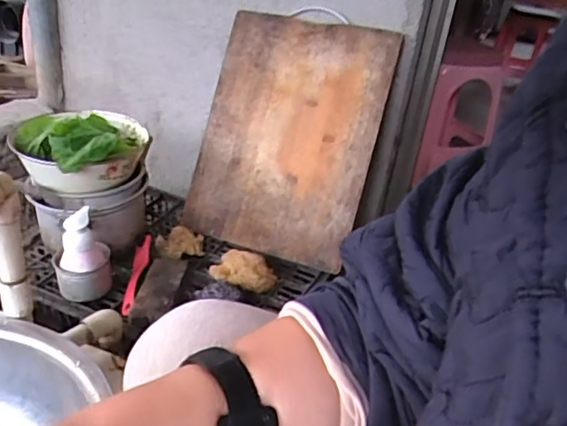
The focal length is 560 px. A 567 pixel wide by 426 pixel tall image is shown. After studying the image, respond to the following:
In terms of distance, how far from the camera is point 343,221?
34.59 inches

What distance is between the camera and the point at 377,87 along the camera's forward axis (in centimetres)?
86.2

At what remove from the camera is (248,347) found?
1.085ft

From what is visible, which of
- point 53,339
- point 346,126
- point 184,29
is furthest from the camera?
point 184,29

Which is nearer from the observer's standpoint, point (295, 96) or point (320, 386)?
point (320, 386)

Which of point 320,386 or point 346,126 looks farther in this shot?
point 346,126

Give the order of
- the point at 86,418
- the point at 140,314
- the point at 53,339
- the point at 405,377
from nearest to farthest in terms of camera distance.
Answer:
the point at 86,418
the point at 405,377
the point at 53,339
the point at 140,314

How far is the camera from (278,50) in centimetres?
92.2

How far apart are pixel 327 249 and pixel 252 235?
13.6 centimetres

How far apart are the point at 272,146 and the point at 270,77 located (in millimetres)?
118

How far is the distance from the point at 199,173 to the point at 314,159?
0.213m

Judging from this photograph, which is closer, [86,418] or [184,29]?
[86,418]

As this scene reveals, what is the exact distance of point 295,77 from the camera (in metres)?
0.917

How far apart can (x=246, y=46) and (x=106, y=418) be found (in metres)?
0.771

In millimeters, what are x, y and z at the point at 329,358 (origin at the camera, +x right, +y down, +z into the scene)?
(27, 86, 328)

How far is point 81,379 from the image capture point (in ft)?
1.722

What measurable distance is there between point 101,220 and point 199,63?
1.275 feet

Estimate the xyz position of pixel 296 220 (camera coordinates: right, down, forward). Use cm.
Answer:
(2.1, 1.2, 90.4)

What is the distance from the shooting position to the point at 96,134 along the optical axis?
32.94 inches

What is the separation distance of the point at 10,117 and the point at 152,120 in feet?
0.938

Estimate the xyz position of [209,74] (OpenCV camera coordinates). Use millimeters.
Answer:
(-142, -267, 1071)

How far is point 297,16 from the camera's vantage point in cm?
92.5

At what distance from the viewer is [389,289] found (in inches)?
11.94
